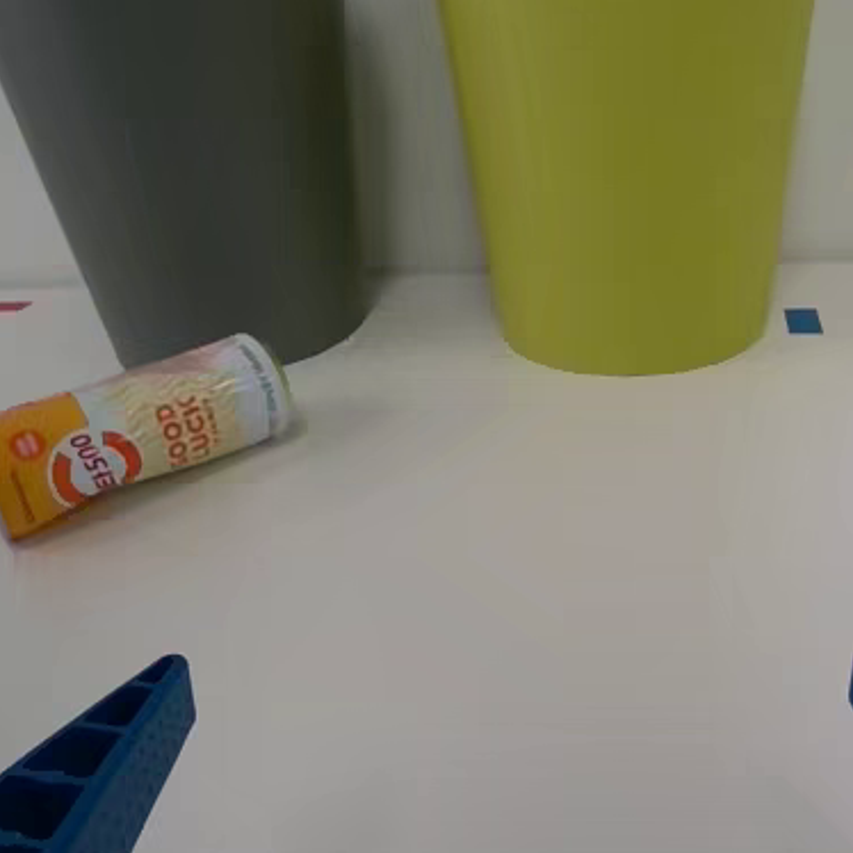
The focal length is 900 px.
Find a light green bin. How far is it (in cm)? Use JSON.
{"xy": [630, 115], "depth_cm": 40.0}
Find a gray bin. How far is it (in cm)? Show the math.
Location: (185, 124)
Edges: (35, 162), (353, 134)
Size in pixels = √((353 − 35)² + (162 − 134)²) = 319 px
True size ≈ 16.6 cm
Depth = focal length × true size / size in pixels = 900 × 16.6 / 319 = 46.8 cm
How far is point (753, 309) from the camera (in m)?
0.482
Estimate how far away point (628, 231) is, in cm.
42.9
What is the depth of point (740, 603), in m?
0.307
